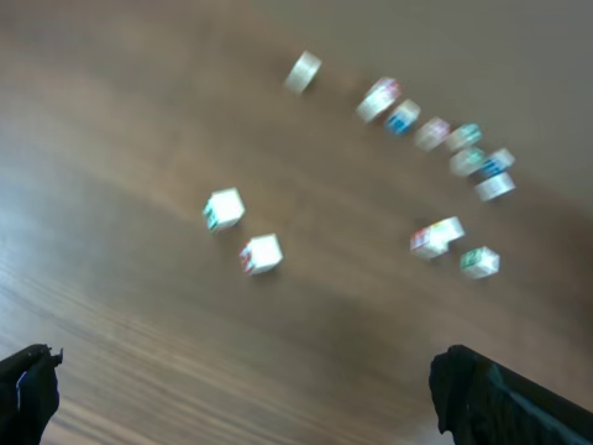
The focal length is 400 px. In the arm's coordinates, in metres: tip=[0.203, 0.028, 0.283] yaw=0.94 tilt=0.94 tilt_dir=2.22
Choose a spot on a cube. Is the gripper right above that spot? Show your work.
Cube: at (261, 252)
Spot straight below the gripper: (125, 392)
Gap right in the picture ~ 0.117 m
Gap up in the picture ~ 0.136 m
Picture right, in the arm's axes = (cos(yaw), sin(yaw)) = (cos(0.94), sin(0.94)) = (0.590, 0.808)
Picture up, in the arm's axes = (-sin(yaw), cos(yaw)) = (-0.808, 0.590)
Move = gap right * picture right + gap up * picture up = 0.117 * (0.590, 0.808) + 0.136 * (-0.808, 0.590) = (-0.041, 0.175) m
Goal = tip + move = (0.203, 0.028) + (-0.041, 0.175) = (0.162, 0.203) m
Distance to move = sqrt((-0.041)**2 + 0.175**2) = 0.180 m
Lined up (within 0.02 m)? 0.180 >= 0.02, so no
